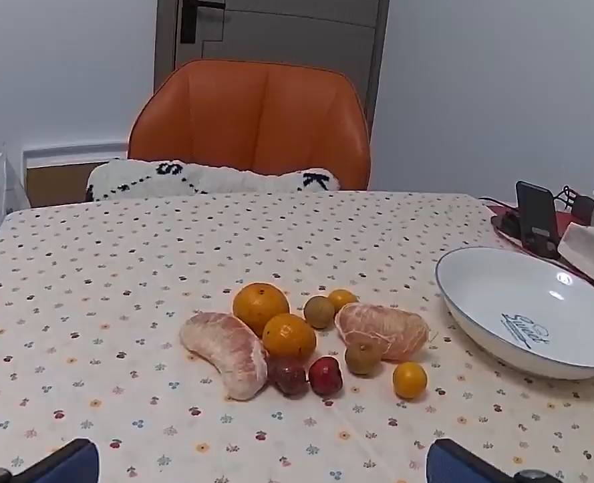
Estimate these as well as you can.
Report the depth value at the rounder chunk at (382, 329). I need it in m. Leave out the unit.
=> 0.372
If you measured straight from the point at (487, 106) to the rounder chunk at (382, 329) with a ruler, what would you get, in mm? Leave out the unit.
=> 1265
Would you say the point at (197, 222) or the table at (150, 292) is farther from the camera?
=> point at (197, 222)
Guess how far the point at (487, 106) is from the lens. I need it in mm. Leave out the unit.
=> 1416
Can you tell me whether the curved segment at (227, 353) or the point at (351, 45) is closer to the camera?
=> curved segment at (227, 353)
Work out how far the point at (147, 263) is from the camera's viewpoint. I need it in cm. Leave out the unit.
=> 47.6
